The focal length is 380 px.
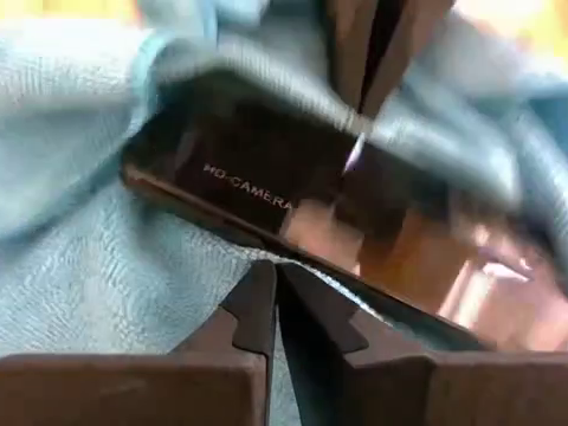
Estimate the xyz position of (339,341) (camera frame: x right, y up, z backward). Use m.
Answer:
(0.009, -0.021, -0.063)

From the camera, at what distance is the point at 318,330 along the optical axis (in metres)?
0.068

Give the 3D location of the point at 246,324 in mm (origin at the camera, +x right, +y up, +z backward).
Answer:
(-7, -19, -67)

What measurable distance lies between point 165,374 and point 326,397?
1.57 inches

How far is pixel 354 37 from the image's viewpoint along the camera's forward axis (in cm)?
14.0

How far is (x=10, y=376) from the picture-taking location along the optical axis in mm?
32

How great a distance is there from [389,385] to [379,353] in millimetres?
17

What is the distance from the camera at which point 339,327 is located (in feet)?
0.221

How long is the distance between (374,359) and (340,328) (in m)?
0.010

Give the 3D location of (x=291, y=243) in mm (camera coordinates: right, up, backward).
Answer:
(2, -10, -132)

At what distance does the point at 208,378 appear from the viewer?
0.110 ft

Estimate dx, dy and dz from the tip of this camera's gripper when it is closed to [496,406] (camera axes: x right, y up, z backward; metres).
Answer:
(0.019, 0.000, 0.072)

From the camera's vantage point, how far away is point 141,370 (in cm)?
3.3

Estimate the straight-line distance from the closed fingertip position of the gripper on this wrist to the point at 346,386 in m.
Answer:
0.055

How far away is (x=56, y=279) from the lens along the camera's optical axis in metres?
0.119

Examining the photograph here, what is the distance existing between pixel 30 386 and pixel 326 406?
4.8cm

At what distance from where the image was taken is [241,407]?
0.115ft

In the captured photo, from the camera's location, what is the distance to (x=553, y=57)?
215 millimetres

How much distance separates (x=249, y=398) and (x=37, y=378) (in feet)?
0.062
